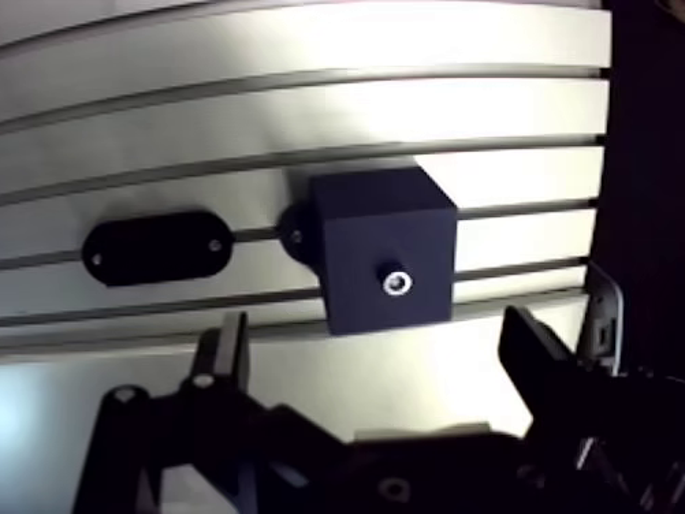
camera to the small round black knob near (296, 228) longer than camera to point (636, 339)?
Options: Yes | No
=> No
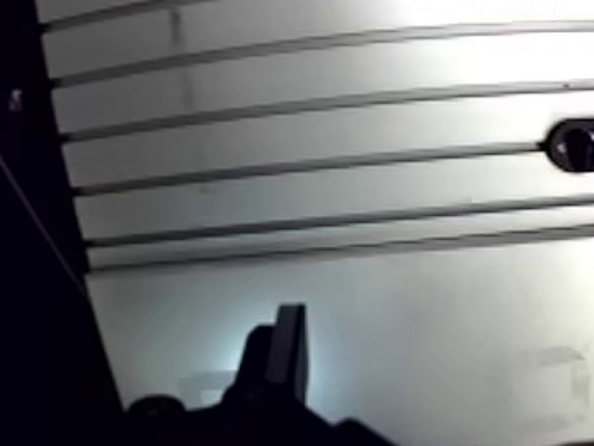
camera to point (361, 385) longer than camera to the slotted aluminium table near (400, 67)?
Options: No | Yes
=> Yes
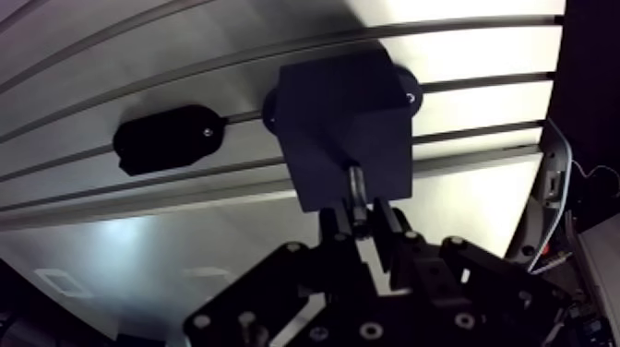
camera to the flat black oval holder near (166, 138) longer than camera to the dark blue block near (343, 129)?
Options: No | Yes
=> Yes
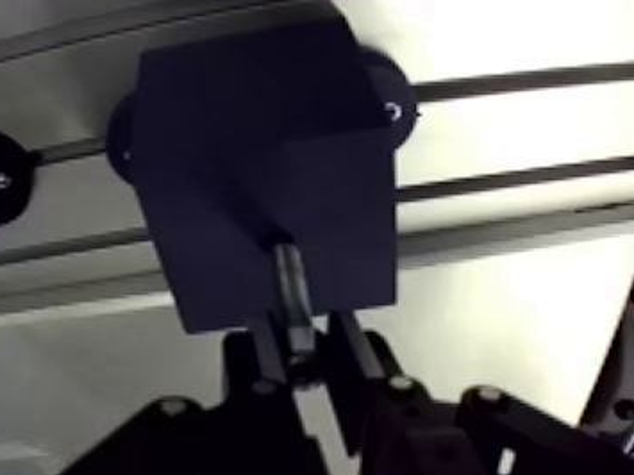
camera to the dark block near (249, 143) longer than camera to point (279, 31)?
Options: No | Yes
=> No
